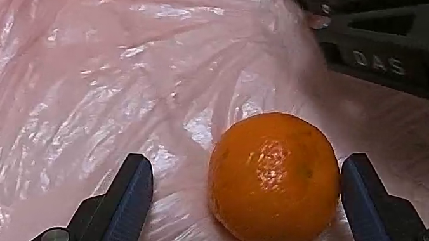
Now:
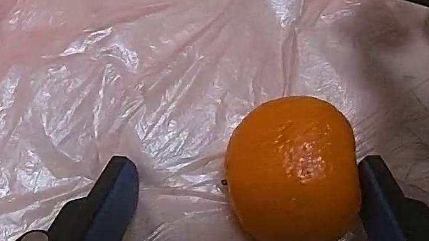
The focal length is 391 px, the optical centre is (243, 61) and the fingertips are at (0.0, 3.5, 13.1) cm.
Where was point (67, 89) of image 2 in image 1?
[105, 99]
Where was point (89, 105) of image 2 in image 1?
[125, 113]
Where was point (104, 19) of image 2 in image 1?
[136, 37]
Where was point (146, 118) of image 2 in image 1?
[175, 125]
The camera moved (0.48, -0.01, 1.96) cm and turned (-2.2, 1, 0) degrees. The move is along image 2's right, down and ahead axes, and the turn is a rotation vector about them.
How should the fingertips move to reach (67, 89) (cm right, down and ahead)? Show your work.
Match in image 1: (105, 99)
Lens distortion: too large to triangulate
Estimated depth ≈ 12.5 cm
Right of the camera ≈ -6.1 cm
Down from the camera ≈ 1.0 cm
From the fingertips = (right, down, depth) - fingertips = (-6.1, 1.0, 12.5) - (0.0, 3.5, 13.1) = (-6.1, -2.5, -0.6) cm
Would closing now pinch that exact spot? no
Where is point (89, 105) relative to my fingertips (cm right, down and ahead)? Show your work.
Match in image 1: (125, 113)
Lens distortion: too large to triangulate
Estimated depth ≈ 12.4 cm
Right of the camera ≈ -5.2 cm
Down from the camera ≈ 1.5 cm
From the fingertips = (right, down, depth) - fingertips = (-5.2, 1.5, 12.4) - (0.0, 3.5, 13.1) = (-5.2, -2.0, -0.7) cm
Would closing now pinch that exact spot? no
